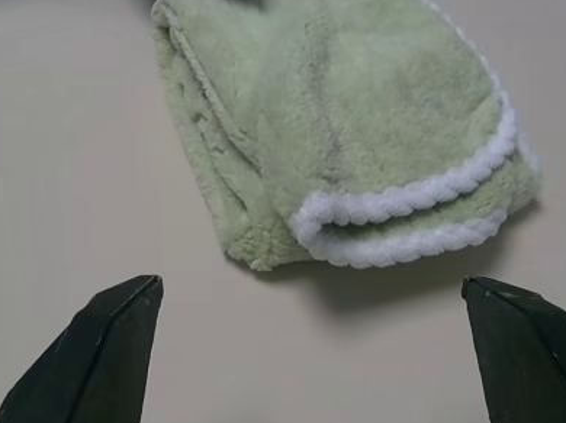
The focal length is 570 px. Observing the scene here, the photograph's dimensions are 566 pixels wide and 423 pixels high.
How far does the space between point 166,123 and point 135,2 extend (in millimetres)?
104

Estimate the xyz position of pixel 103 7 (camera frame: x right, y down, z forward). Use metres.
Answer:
(-0.102, -0.115, 0.324)

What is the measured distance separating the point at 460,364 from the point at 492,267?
47 millimetres

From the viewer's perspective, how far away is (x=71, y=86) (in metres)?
0.280

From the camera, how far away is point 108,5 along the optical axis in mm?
327

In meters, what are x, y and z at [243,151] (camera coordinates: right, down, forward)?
(-0.016, -0.023, 0.226)

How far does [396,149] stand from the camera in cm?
20.9

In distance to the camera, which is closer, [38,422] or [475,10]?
[38,422]

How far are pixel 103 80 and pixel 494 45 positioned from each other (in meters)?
0.217

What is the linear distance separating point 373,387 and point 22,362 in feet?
0.399

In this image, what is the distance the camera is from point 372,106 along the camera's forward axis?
215 millimetres

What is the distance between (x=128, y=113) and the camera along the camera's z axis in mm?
271

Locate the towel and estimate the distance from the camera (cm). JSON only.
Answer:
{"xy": [338, 118], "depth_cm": 21.1}

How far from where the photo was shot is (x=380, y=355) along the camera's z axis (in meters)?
0.204

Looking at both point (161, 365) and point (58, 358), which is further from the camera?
point (161, 365)

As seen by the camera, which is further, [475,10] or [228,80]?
[475,10]

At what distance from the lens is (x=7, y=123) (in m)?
0.260

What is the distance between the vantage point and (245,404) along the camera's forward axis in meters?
0.188
